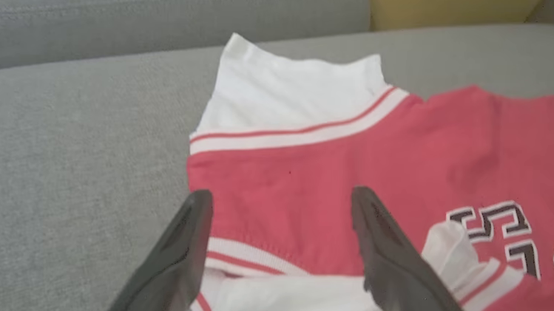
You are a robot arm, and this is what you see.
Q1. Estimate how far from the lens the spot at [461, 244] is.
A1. Approximately 16.2 cm

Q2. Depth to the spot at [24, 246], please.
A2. Approximately 16.9 cm

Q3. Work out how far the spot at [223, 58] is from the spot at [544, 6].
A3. Approximately 67.6 cm

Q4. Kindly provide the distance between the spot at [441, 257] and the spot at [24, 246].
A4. Approximately 19.6 cm

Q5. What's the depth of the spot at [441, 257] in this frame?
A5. Approximately 16.2 cm

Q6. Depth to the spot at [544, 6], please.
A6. Approximately 65.3 cm

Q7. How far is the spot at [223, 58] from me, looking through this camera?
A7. Approximately 28.6 cm

